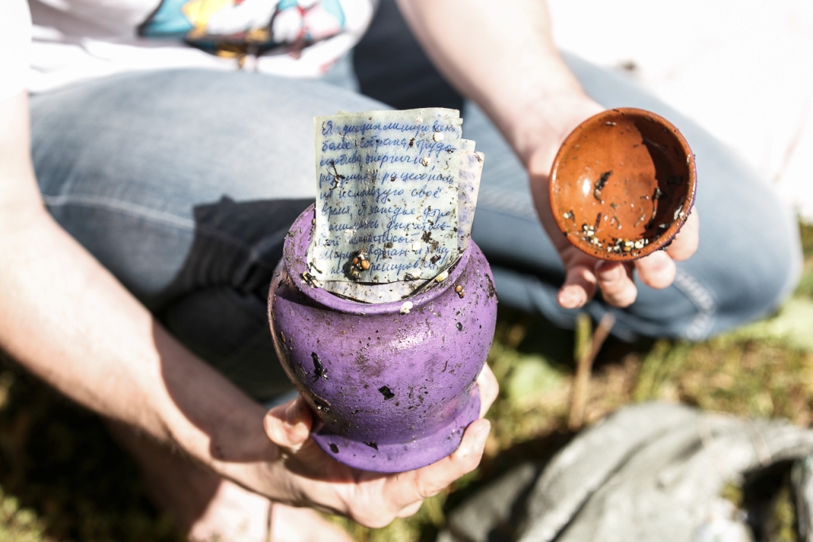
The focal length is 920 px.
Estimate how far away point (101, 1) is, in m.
0.607
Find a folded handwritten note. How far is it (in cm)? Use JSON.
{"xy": [391, 199], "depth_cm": 44.6}
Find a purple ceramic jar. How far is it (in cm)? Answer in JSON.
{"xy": [383, 360], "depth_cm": 44.9}
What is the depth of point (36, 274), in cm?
55.5
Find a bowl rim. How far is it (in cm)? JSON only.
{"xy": [672, 226], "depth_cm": 49.8}
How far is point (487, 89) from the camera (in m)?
0.656
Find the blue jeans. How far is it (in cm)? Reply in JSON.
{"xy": [252, 176], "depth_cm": 60.6}
